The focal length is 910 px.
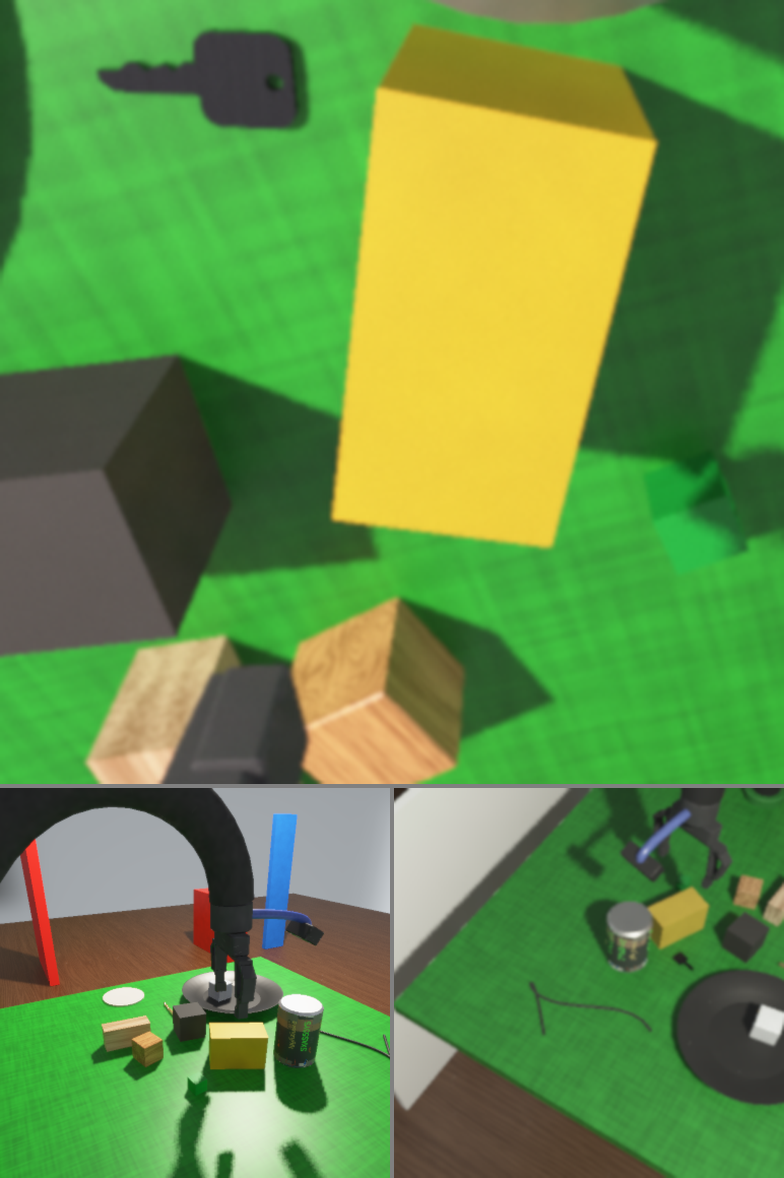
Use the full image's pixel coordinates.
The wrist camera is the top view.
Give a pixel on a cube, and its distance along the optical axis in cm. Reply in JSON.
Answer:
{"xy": [694, 512], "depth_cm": 24.6}

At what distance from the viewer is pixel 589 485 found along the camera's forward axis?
27.3cm

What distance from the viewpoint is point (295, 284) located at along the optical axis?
0.25m

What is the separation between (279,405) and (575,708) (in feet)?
0.52

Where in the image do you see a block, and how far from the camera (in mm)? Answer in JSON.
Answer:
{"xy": [485, 282], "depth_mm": 173}

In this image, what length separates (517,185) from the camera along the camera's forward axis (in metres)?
0.16

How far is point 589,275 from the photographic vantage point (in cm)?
16.9

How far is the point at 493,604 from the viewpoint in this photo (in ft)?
0.99

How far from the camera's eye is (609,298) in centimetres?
17.1

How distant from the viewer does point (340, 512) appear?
0.678ft

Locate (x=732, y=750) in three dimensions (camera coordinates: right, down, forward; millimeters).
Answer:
(129, 136, 330)

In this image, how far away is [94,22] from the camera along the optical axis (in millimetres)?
220

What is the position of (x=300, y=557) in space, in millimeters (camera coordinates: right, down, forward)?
(-27, 52, 299)

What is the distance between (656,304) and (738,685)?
0.16m

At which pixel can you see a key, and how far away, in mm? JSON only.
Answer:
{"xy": [224, 78], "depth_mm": 219}
